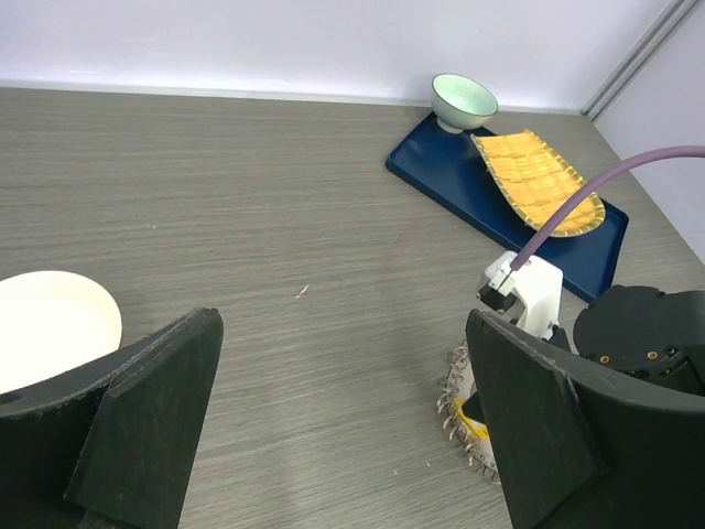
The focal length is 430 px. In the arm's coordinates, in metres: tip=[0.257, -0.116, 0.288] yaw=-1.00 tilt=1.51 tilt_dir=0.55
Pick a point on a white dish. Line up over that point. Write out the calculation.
White dish: pixel (60, 319)
Spot straight below the gripper: (265, 472)
Gap right in the picture ~ -0.179 m
Gap up in the picture ~ 0.096 m
Picture right, in the arm's axes = (cos(yaw), sin(yaw)) = (cos(-1.00), sin(-1.00)) = (0.540, -0.841)
Picture up, in the arm's axes = (-sin(yaw), cos(yaw)) = (0.841, 0.540)
Move = gap right * picture right + gap up * picture up = -0.179 * (0.540, -0.841) + 0.096 * (0.841, 0.540) = (-0.016, 0.202) m
Goal = tip + move = (0.257, -0.116) + (-0.016, 0.202) = (0.241, 0.086) m
Distance to move = sqrt((-0.016)**2 + 0.202**2) = 0.203 m
Lined up before moving (within 0.02 m)? 0.203 >= 0.02, so no
